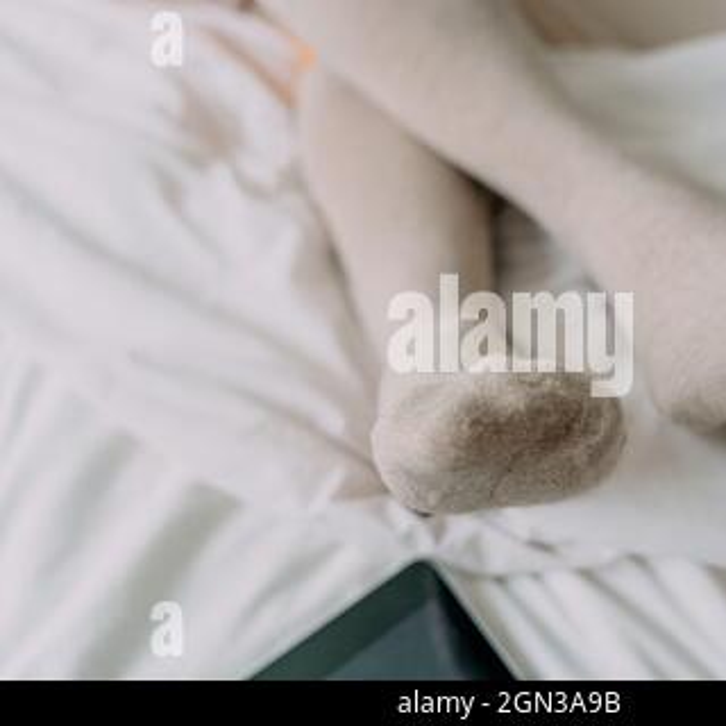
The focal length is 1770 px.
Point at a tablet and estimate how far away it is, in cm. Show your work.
Location: (398, 638)
Edge pixels: (255, 677), (479, 629)
Apparent size = sqrt((479 - 255)**2 + (677 - 629)**2) = 229 px
Actual size ~ 8.6 cm
Distance from the camera = focal length * actual size / apparent size = 1770 * 8.6 / 229 = 66.5 cm
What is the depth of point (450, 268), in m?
0.71
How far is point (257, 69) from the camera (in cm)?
83.5
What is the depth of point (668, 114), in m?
0.82
